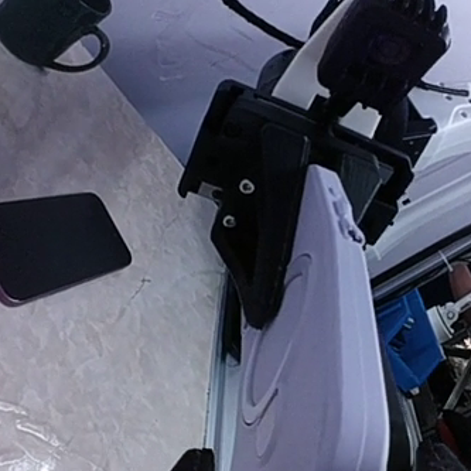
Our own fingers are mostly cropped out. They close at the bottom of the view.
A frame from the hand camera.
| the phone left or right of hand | left |
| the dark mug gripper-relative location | 22.0 cm left; 9.4 cm up; 35.8 cm forward |
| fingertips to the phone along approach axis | 21.4 cm |
